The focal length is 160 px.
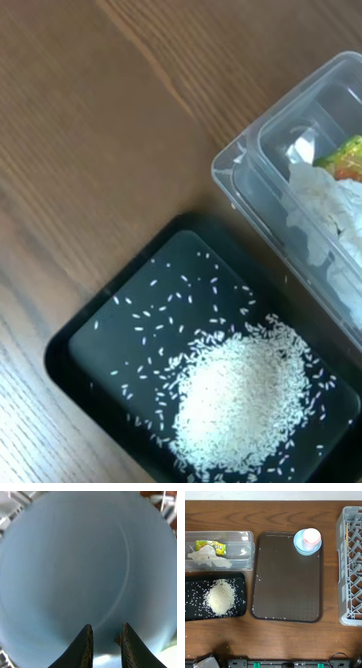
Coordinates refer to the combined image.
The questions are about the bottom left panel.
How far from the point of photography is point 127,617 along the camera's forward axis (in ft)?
0.350

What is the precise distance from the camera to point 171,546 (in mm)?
114

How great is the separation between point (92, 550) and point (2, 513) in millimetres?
182

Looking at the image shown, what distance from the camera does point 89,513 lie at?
12.6 cm

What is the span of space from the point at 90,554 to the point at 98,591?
0.092 ft

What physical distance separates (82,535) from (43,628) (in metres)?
0.077

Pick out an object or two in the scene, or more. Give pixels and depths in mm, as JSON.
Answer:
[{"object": "blue dish", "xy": [81, 564], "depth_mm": 121}]

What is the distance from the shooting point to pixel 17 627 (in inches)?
5.21

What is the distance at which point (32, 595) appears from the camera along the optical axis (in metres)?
0.132

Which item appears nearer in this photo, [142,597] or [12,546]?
[142,597]

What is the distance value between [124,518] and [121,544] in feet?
0.067

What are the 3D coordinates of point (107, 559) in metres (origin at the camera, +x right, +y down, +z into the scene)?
(0.014, -0.015, 0.114)

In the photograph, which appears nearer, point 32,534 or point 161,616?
point 161,616

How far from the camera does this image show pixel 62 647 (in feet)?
0.383

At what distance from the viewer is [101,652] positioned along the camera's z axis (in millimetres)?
108

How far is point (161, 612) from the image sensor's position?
0.353 feet

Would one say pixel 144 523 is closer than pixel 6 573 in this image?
Yes

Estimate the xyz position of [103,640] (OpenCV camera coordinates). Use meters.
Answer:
(0.010, 0.042, 0.108)
